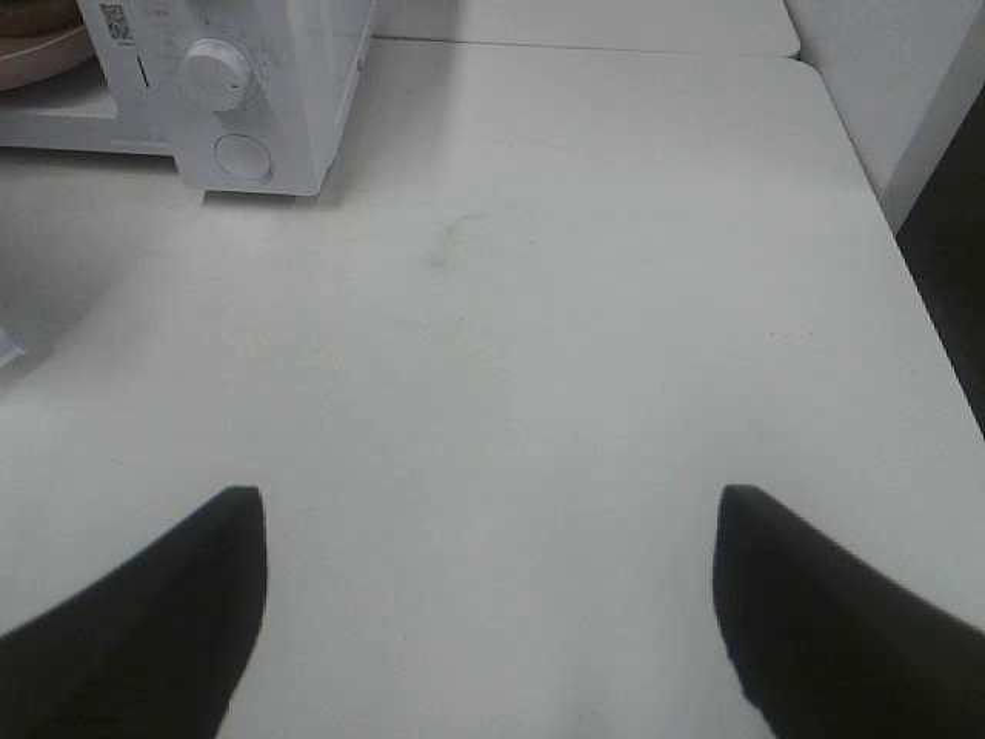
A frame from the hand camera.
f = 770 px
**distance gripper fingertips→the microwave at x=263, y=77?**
16.0 inches

